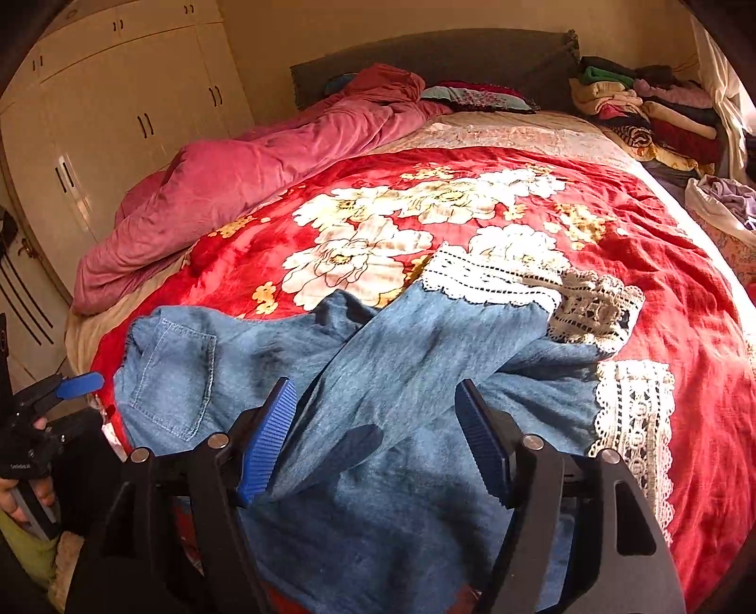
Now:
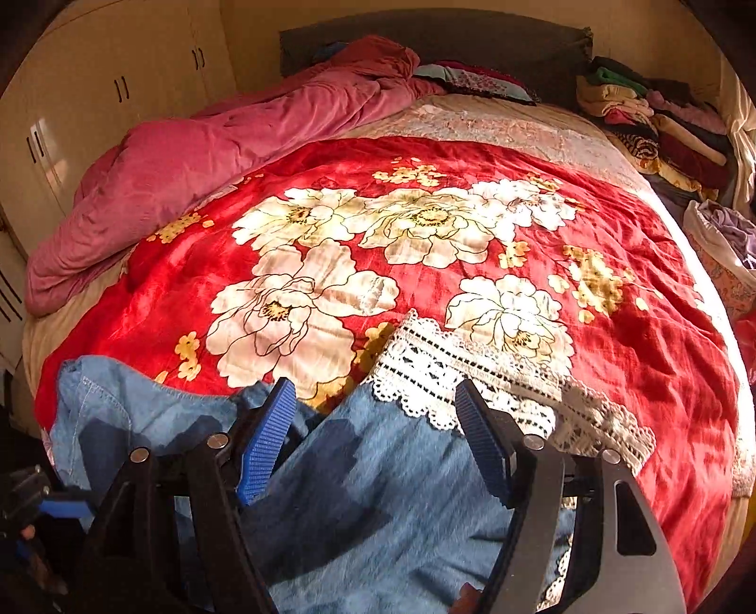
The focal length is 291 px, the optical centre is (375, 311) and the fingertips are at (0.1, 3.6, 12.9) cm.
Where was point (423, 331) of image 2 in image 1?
[453, 252]
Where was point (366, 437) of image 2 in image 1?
[422, 310]
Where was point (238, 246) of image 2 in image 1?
[300, 227]
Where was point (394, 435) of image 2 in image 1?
[442, 308]
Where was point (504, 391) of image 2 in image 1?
[518, 283]
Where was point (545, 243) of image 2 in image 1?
[540, 205]
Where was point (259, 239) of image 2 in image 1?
[317, 221]
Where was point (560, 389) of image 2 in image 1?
[559, 276]
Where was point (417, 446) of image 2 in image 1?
[460, 311]
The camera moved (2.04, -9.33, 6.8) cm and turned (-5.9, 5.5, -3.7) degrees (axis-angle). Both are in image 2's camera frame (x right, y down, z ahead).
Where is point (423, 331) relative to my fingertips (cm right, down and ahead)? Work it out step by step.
Match in image 1: (453, 252)
Lens distortion: small
Without the rotation = (453, 252) rotated by (5.9, -5.5, 3.7) degrees = (430, 226)
Shift in y = 226 - 331 = -105 px
Pixels from centre = 226 - 311 = -85 px
Depth = (focal length * move down - pixels from centre * move ahead) / shift = (291 * (-9.33) - (-85) * 6.8) / (-105) = (-2715.03 - (-578)) / (-105) = -2137.03 / (-105) = 20.4 cm
Right of the camera = (x - centre x) * depth / focal length = (423 - 375) * 20.4 / 291 = 3.4 cm
Down from the camera = (y - centre y) * depth / focal length = (331 - 311) * 20.4 / 291 = 1.4 cm
From the fingertips = (right, down, depth) - fingertips = (3.4, 1.4, 20.4) - (0.1, 3.6, 12.9) = (3.3, -2.2, 7.5) cm
If I closed now, would that point be between the fingertips? no
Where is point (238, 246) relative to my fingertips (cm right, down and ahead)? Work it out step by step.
Match in image 1: (300, 227)
Lens distortion: noticeable, but triangulation still works here
Without the rotation = (300, 227) rotated by (5.9, -5.5, 3.7) degrees = (273, 184)
Shift in y = 184 - 246 = -62 px
Pixels from centre = 184 - 311 = -127 px
Depth = (focal length * move down - pixels from centre * move ahead) / shift = (291 * (-9.33) - (-127) * 6.8) / (-62) = (-2715.03 - (-863.6)) / (-62) = -1851.43 / (-62) = 29.9 cm
Right of the camera ≈ -15.5 cm
Down from the camera ≈ -7.4 cm
From the fingertips = (right, down, depth) - fingertips = (-15.5, -7.4, 29.9) - (0.1, 3.6, 12.9) = (-15.6, -11.0, 17.0) cm
If I closed now, would that point be between the fingertips? no
